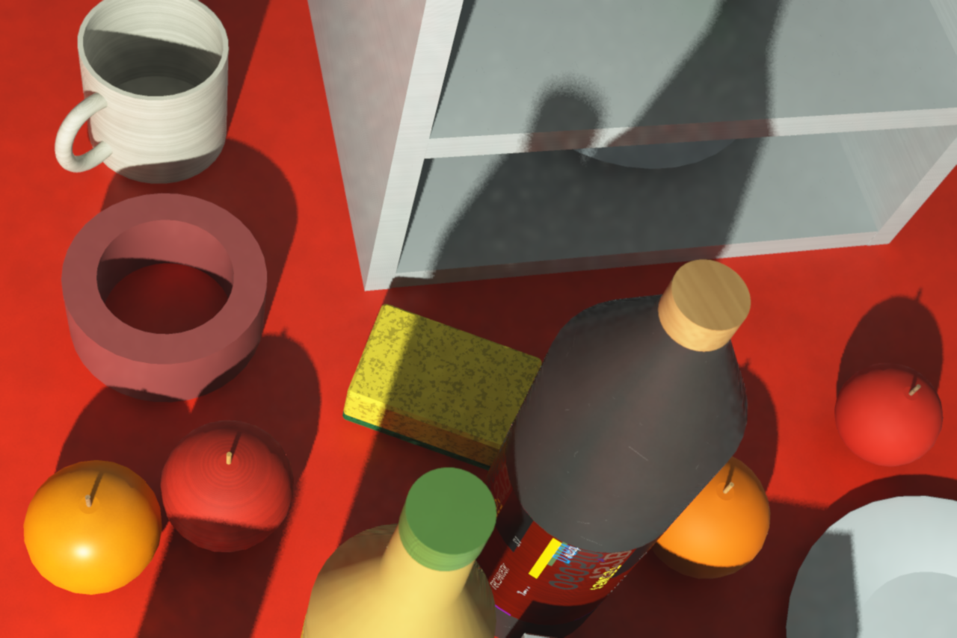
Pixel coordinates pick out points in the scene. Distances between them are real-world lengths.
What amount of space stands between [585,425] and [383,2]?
279mm

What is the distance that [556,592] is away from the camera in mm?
625

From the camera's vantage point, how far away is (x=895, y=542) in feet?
2.520

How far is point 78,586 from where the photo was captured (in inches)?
25.17

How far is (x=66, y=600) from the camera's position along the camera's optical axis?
67.1cm

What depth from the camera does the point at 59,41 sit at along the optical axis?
849 mm

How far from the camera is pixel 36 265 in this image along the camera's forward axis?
0.764 m

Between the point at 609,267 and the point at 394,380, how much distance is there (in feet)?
0.614

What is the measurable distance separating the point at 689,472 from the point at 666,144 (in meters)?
0.403

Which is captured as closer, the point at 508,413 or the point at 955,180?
the point at 508,413

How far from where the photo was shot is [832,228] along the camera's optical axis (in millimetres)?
871

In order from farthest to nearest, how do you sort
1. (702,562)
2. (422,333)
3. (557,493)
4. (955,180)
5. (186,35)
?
(955,180) > (186,35) > (422,333) > (702,562) > (557,493)

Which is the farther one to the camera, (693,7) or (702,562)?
(693,7)

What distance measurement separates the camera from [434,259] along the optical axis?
79.8 cm

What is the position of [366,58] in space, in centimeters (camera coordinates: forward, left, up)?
(72.2, 6.3, 14.8)

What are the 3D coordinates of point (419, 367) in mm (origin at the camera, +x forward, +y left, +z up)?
(739, 34, -28)

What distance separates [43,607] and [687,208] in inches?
18.60

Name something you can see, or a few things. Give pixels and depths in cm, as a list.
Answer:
- sponge (438,386): 73.5 cm
- mug (149,66): 83.6 cm
